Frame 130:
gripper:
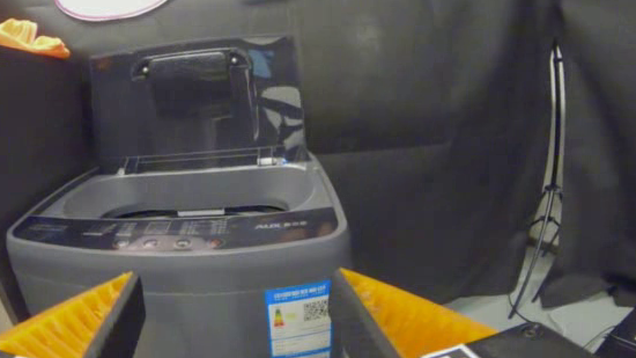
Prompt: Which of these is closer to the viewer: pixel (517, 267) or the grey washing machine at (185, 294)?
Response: The grey washing machine at (185, 294)

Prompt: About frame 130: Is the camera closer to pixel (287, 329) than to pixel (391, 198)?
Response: Yes

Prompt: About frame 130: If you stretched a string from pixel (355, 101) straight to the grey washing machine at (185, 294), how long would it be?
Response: 0.540 m

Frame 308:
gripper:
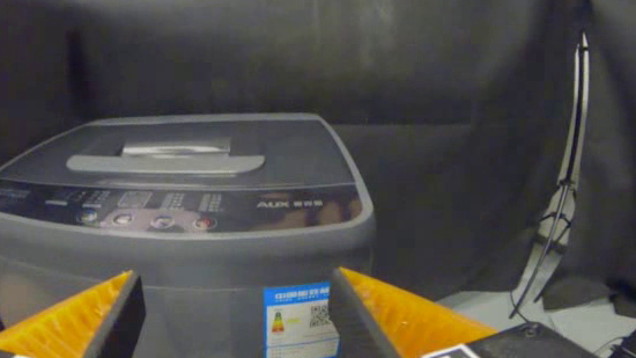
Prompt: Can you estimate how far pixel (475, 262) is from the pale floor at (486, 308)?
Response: 0.210 m

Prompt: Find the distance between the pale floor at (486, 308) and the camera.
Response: 0.779 m

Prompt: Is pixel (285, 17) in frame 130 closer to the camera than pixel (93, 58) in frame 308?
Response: No

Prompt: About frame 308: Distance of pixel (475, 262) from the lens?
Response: 0.678 m

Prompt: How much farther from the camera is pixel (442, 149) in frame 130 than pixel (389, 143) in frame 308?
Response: 0.300 m

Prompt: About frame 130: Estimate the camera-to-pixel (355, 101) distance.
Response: 0.732 m

